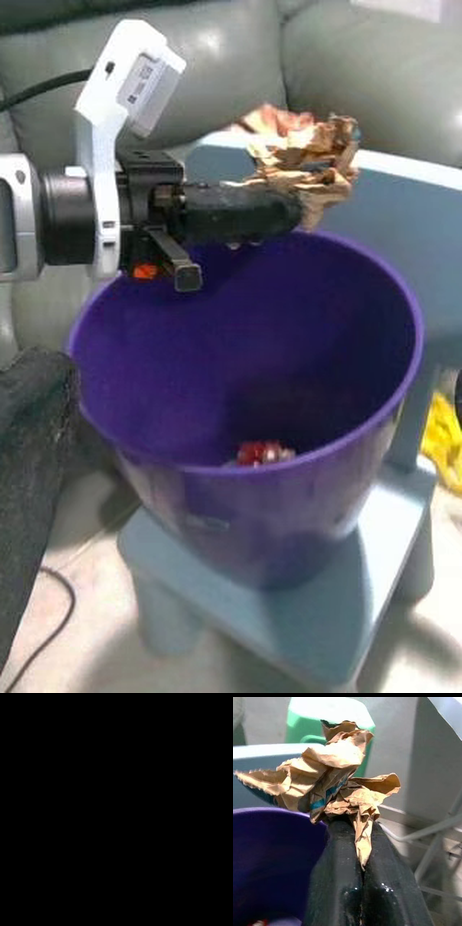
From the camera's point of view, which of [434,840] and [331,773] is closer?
[331,773]

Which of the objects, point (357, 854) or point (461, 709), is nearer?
point (357, 854)

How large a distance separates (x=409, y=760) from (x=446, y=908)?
0.684 m

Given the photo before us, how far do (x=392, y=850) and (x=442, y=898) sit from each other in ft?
3.278

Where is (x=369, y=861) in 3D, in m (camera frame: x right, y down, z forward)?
(0.007, 0.016, 0.062)

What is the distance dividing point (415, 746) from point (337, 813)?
0.880 m

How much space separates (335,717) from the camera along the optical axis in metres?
0.546

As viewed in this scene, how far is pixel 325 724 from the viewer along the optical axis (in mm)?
104

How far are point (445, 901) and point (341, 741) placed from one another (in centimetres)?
101.4

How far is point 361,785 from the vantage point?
99 millimetres

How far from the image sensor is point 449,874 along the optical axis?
96.0 centimetres

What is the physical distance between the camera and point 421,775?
947mm

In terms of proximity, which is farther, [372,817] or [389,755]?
[389,755]

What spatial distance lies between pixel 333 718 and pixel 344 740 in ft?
1.643

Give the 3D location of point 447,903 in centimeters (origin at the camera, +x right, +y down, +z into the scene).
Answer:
(44.9, 41.4, 88.3)

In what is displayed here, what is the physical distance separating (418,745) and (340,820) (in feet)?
2.892

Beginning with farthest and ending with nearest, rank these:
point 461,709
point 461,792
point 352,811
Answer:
point 461,792
point 461,709
point 352,811

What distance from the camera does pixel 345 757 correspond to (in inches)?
3.27

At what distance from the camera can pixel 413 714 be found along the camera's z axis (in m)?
0.789

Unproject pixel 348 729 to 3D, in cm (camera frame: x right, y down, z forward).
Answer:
(0.0, -4.3, 10.1)

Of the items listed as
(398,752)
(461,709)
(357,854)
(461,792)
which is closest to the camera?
(357,854)

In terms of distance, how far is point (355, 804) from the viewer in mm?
86

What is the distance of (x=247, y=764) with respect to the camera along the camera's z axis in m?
0.256
